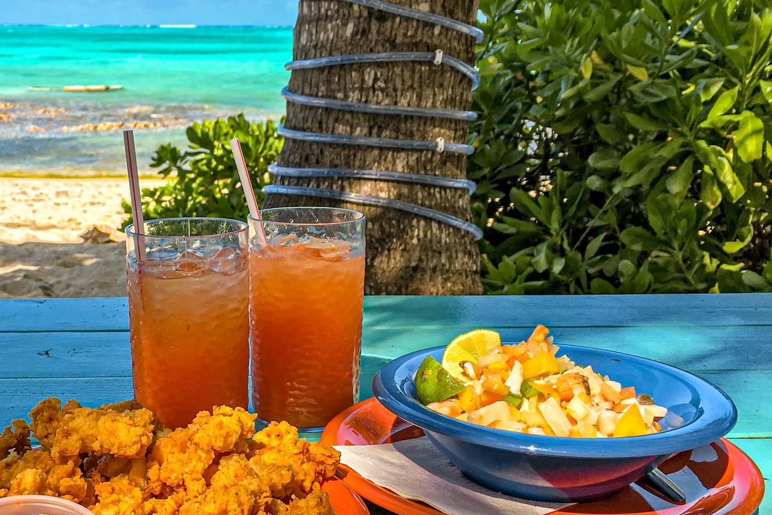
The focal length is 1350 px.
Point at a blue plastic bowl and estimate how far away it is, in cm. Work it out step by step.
Position in the image: (566, 452)
Endpoints: (394, 413), (732, 423)
Span in pixels = √((732 - 394)² + (423 - 413)²) = 338 px
True span ≈ 17.6 cm
Distance from the camera = focal length × true span / span in pixels = 1350 × 17.6 / 338 = 70.3 cm
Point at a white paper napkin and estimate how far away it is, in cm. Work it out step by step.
Position in the image: (436, 481)
Endpoints: (336, 448), (564, 507)
Span in pixels = √((564 - 336)² + (507 - 448)²) = 236 px
True span ≈ 12.9 cm
Distance from the camera = focal length × true span / span in pixels = 1350 × 12.9 / 236 = 73.8 cm
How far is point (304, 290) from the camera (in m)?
0.842
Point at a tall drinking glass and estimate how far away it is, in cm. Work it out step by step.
Position in the image: (306, 312)
Endpoints: (301, 427), (308, 208)
Span in pixels = √((308 - 301)² + (427 - 208)²) = 219 px
True span ≈ 13.9 cm
Distance from the camera = focal length × true span / span in pixels = 1350 × 13.9 / 219 = 85.7 cm
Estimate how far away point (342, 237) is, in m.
0.847
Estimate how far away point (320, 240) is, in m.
0.844
